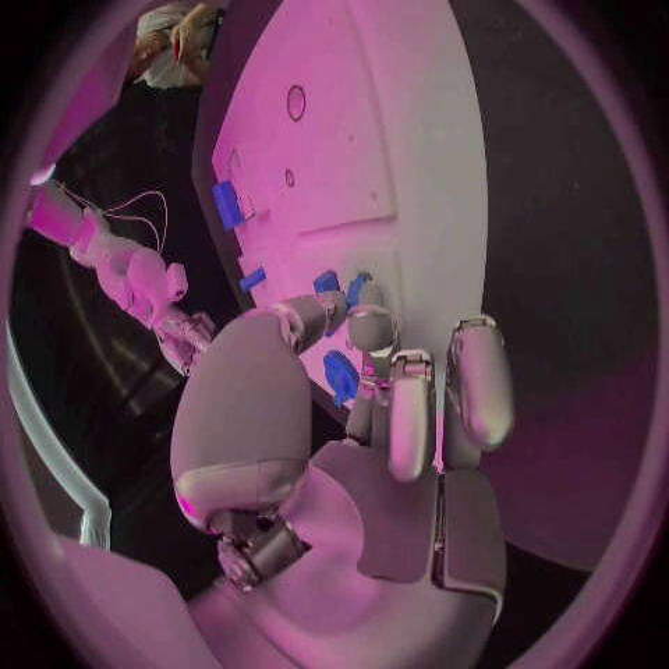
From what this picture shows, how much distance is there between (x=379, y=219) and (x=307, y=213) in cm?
6.8

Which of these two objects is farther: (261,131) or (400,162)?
(261,131)

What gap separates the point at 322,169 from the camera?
0.381 feet

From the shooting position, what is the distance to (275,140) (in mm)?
130

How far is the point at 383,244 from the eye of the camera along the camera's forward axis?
12.0 cm

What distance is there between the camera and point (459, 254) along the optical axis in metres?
0.090

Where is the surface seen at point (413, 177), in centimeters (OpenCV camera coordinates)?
(4.3, -7.1, 8.7)

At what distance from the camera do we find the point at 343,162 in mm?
103

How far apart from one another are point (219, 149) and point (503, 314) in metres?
0.412

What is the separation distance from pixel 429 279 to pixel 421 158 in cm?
5.9

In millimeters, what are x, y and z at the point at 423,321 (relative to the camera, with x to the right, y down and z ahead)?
(63, -8, 128)

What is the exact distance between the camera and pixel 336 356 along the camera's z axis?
0.229 metres

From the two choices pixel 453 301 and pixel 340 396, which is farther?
pixel 340 396

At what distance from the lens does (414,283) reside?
0.392 feet

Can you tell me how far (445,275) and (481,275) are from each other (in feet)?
0.074

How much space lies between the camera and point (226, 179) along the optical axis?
250 mm

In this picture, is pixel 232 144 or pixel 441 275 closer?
pixel 441 275

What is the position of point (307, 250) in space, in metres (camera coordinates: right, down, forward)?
(-0.030, -0.069, 0.183)

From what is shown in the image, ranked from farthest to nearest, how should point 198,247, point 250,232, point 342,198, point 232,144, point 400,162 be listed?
point 198,247 > point 250,232 > point 232,144 > point 342,198 > point 400,162

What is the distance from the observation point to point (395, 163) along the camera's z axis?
0.089 metres

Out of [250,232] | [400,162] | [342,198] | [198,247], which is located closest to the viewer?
[400,162]

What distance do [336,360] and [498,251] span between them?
0.186m

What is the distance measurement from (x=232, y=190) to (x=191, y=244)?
0.475m
